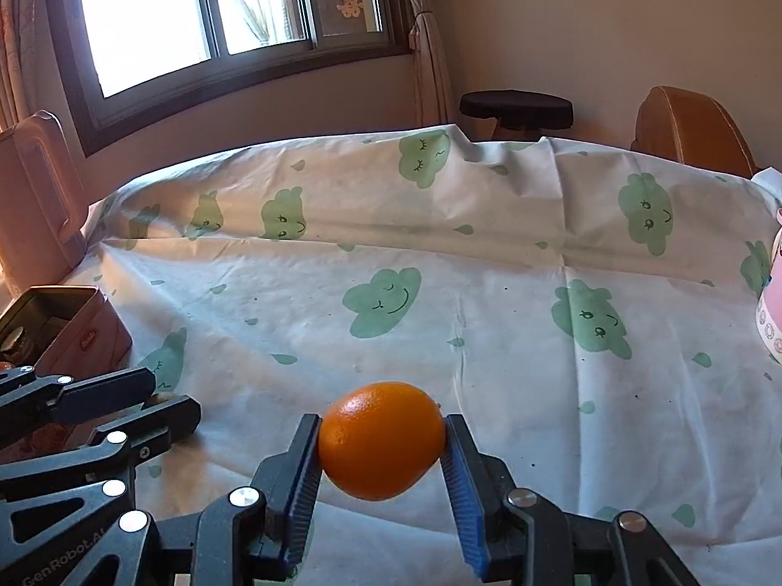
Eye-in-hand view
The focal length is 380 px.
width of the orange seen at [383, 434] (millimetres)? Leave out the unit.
38
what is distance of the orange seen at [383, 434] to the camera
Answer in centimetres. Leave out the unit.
10.0
